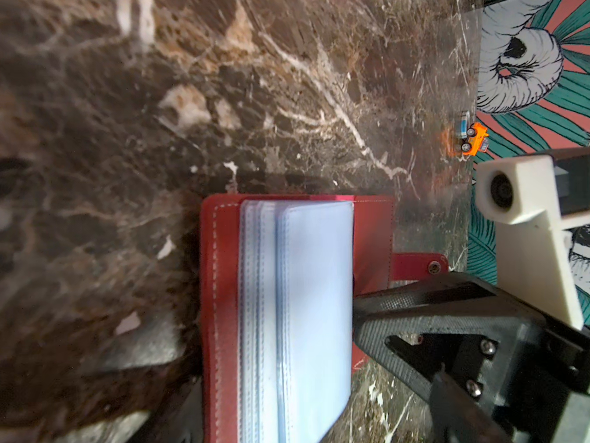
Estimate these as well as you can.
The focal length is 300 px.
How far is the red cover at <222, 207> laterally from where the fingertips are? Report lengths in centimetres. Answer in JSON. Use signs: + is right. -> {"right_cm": -2.8}
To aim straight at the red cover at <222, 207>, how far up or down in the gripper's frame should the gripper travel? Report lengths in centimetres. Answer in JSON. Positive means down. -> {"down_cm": -5.1}
